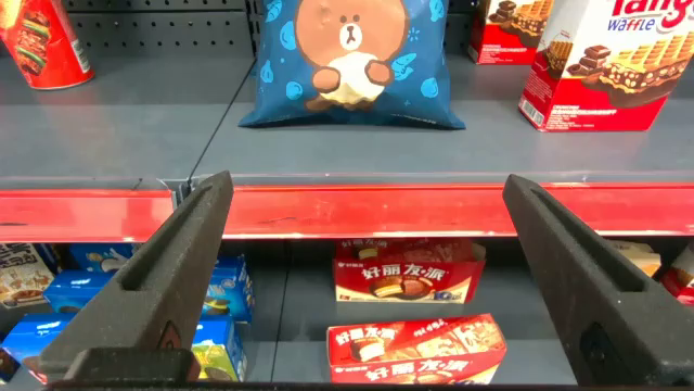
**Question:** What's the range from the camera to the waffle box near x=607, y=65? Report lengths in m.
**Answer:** Around 0.289 m.

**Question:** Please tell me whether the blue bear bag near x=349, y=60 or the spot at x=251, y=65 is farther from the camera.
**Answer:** The spot at x=251, y=65 is deeper.

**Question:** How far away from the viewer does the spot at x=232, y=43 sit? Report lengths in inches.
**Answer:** Somewhere near 19.3 in.

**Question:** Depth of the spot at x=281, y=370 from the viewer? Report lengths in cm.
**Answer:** Maybe 57.7 cm.

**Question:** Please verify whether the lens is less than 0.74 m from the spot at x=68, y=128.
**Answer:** yes

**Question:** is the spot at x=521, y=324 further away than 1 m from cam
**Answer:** no

